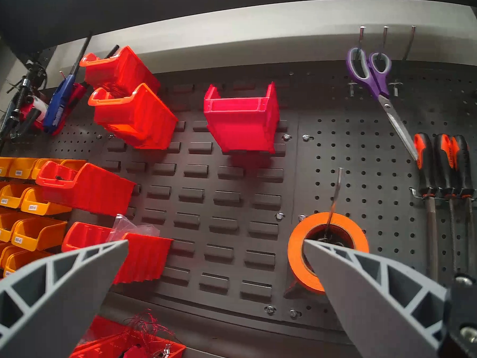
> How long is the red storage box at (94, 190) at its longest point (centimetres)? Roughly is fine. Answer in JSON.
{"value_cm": 18}
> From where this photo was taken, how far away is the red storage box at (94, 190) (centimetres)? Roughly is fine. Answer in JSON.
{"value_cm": 44}
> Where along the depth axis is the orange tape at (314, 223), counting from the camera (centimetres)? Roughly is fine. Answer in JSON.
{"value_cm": 39}
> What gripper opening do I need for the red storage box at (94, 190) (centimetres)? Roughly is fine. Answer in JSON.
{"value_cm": 8}
